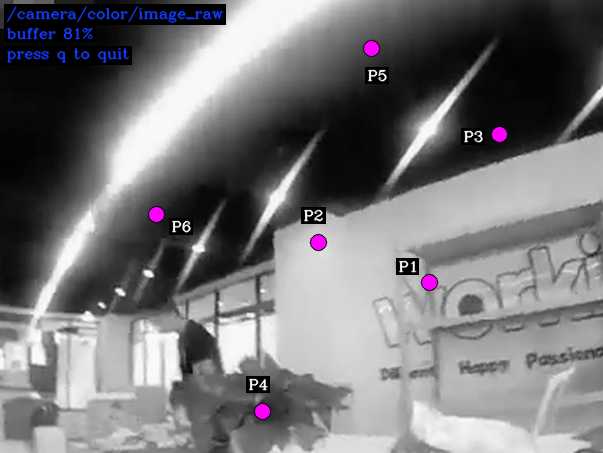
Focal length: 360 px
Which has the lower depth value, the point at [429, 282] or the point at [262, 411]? the point at [262, 411]
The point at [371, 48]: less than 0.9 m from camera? no
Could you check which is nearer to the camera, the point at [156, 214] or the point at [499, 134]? the point at [499, 134]
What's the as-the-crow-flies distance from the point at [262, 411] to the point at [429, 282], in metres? about 2.40 m
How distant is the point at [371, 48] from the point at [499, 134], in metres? about 1.39 m
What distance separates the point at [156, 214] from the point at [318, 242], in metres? about 1.85 m
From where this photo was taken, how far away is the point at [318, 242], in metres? about 3.72 m
